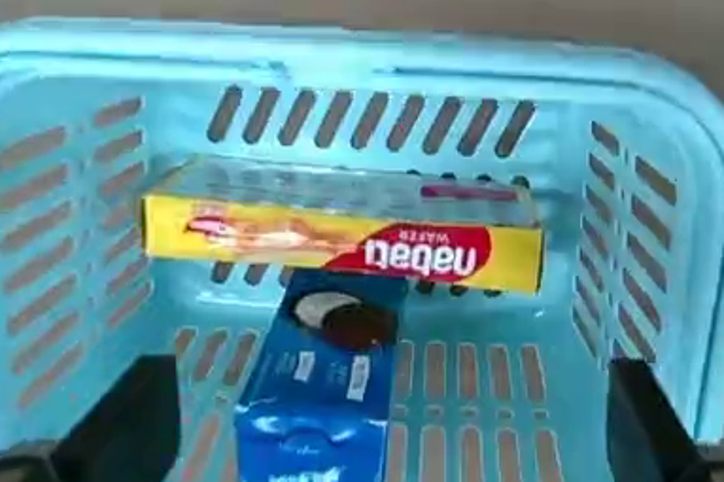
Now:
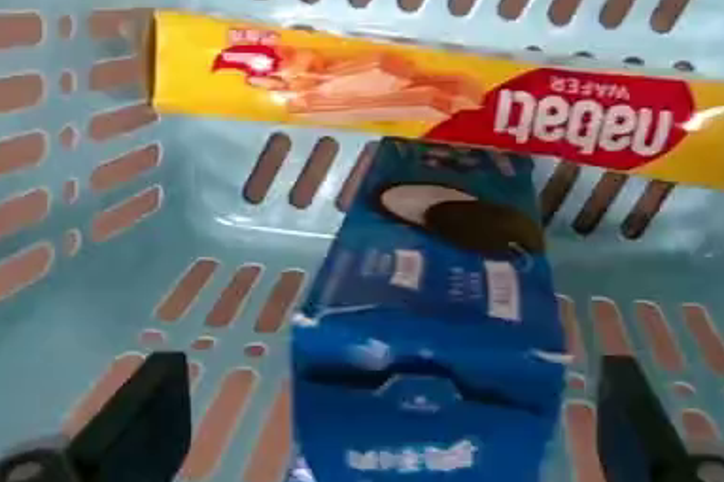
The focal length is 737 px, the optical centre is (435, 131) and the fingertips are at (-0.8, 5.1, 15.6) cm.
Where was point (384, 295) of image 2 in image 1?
[288, 388]
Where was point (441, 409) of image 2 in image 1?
[319, 452]
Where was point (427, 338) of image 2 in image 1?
[310, 414]
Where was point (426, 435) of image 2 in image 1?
[312, 467]
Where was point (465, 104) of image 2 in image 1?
[346, 249]
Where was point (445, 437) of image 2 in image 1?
[322, 467]
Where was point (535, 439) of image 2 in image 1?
[372, 466]
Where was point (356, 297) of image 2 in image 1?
[271, 390]
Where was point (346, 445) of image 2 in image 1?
[269, 473]
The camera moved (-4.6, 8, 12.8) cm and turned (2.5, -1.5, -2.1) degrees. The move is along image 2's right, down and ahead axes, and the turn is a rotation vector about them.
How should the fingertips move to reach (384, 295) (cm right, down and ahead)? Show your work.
In image 1: (288, 388)
Lens distortion: small
Corrected for the turn = (288, 388) rotated by (-2.5, 1.5, 2.1) degrees = (296, 418)
Shift in y = 418 − 295 = 123 px
Pixels from centre = 418 − 131 = 287 px
Depth = (focal length × move down − pixels from centre × move ahead) / shift = (737 × 8 − 287 × 12.8) / 123 = (5896 − 3673.6) / 123 = 2222.4 / 123 = 18.1 cm
Right of the camera = (x − centre x) × depth / focal length = (384 − 435) × 18.1 / 737 = -1.3 cm
Down from the camera = (y − centre y) × depth / focal length = (295 − 131) × 18.1 / 737 = 4.0 cm
From the fingertips = (right, down, depth) − fingertips = (-1.3, 4.0, 18.1) − (-0.8, 5.1, 15.6) = (-0.5, -1.1, 2.5) cm
Would the fingertips close on that exact spot? no
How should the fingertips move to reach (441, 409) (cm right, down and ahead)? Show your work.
In image 1: (319, 452)
Lens distortion: small
Corrected for the turn = (319, 452) rotated by (-2.5, 1.5, 2.1) degrees = (324, 485)
Shift in x = 324 − 441 = -117 px
Pixels from centre = 324 − 435 = -111 px
Depth = (focal length × move right − pixels from centre × move ahead) / shift = (737 × (-4.6) − (-111) × 12.8) / (-117) = (-3390.2 − (-1420.8)) / (-117) = -1969.4 / (-117) = 16.8 cm
Right of the camera = (x − centre x) × depth / focal length = (441 − 435) × 16.8 / 737 = 0.1 cm
Down from the camera = (y − centre y) × depth / focal length = (409 − 131) × 16.8 / 737 = 6.3 cm
From the fingertips = (right, down, depth) − fingertips = (0.1, 6.3, 16.8) − (-0.8, 5.1, 15.6) = (0.9, 1.2, 1.2) cm
Would the fingertips close on that exact spot? maybe
